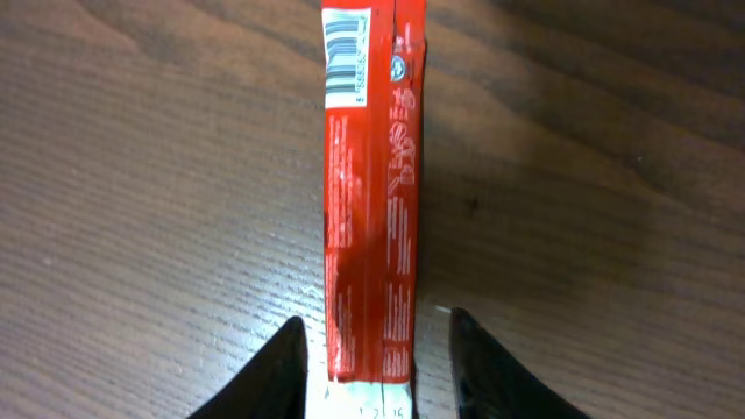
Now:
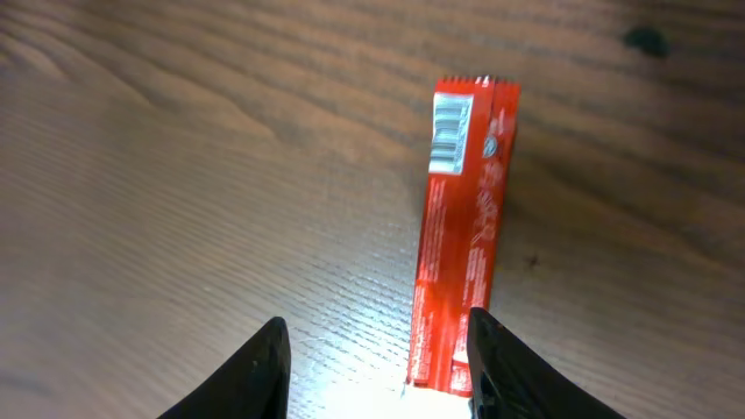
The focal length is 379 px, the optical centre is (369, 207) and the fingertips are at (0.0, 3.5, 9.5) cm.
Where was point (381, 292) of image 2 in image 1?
[288, 251]
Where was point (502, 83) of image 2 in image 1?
out of view
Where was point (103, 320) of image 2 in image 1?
out of view
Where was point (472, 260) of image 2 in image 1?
[391, 213]
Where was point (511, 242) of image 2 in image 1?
[445, 181]
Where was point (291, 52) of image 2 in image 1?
out of view
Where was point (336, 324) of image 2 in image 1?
[232, 295]
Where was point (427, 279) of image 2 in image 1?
[339, 245]
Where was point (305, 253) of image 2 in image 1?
[187, 206]
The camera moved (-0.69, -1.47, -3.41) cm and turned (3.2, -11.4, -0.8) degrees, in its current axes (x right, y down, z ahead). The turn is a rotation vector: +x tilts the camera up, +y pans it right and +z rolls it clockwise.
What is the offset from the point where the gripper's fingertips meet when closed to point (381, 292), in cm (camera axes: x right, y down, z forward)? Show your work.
Match in image 1: (288, 251)
Lens distortion: small
Corrected for the turn = (288, 251) rotated by (-3.2, 11.4, 0.8) degrees = (364, 271)
Disparity in y = 271 - 292 = -21 px
Pixels from centre = 271 - 207 = 64 px
Depth = (focal length * move down - pixels from centre * move ahead) / disparity = (379 * (-1.47) - 64 * (-3.41)) / (-21) = (-557.13 - (-218.24)) / (-21) = -338.89 / (-21) = 16.1 cm
Right of the camera = (x - centre x) * depth / focal length = (381 - 369) * 16.1 / 379 = 0.5 cm
Down from the camera = (y - centre y) * depth / focal length = (292 - 207) * 16.1 / 379 = 3.6 cm
From the fingertips = (right, down, depth) - fingertips = (0.5, 3.6, 16.1) - (0.0, 3.5, 9.5) = (0.5, 0.1, 6.6) cm
Between the fingers? no
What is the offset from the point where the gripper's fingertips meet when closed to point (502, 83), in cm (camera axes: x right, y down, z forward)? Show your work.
Match in image 1: out of view, so can't triangulate
Estimated depth ~ 15.2 cm
Right of the camera = (x - centre x) * depth / focal length = (502 - 369) * 15.2 / 379 = 5.3 cm
Down from the camera = (y - centre y) * depth / focal length = (83 - 207) * 15.2 / 379 = -5.0 cm
From the fingertips = (right, down, depth) - fingertips = (5.3, -5.0, 15.2) - (0.0, 3.5, 9.5) = (5.3, -8.5, 5.7) cm
Between the fingers? no
